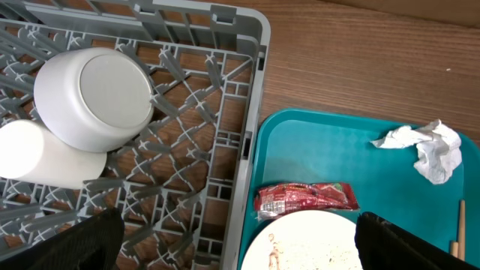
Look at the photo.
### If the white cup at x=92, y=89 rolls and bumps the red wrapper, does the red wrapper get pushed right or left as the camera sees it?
right

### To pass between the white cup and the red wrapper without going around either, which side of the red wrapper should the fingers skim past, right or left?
left

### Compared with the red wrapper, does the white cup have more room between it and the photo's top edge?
no

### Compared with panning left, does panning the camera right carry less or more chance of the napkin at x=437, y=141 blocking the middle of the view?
more

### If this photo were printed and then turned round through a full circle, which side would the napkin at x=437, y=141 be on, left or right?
right

